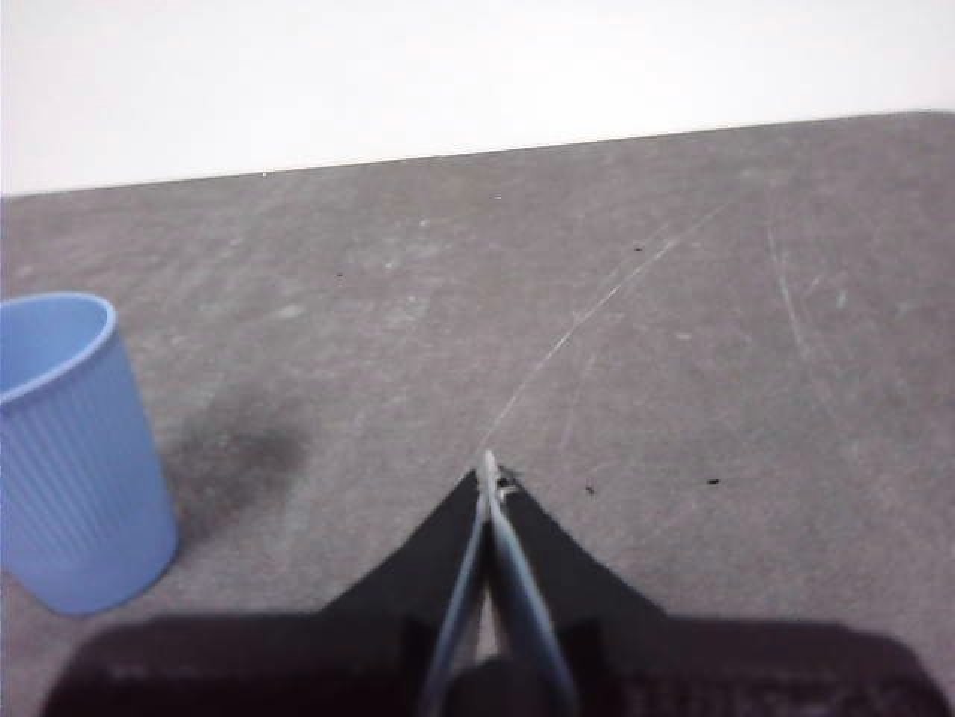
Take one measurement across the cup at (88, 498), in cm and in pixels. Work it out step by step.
Real size ~ 12.3 cm
Edge pixels: (88, 295), (88, 611)
Apparent size = 611 - 295 = 316 px
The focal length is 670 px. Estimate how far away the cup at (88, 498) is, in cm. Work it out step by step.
Distance = focal length * real size / apparent size = 670 * 12.3 / 316 = 26.1 cm
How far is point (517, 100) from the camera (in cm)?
68.1
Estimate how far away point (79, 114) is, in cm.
69.1
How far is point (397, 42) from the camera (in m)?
0.651
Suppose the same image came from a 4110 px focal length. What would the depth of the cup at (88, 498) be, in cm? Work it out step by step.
Distance = focal length * real size / apparent size = 4110 * 12.3 / 316 = 160.0 cm
